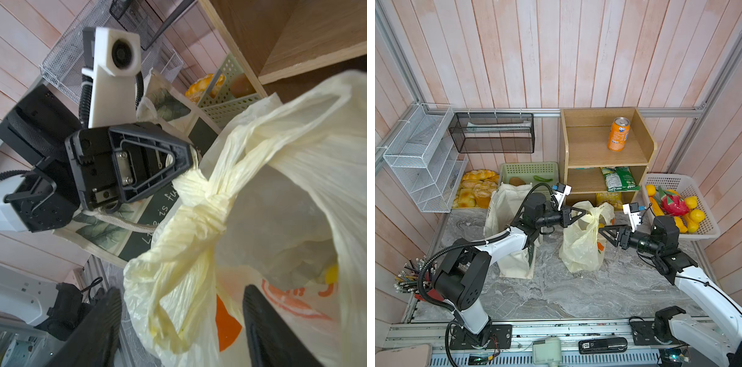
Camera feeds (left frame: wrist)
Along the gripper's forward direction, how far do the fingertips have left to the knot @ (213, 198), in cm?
3.3 cm.

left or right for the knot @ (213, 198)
Right.

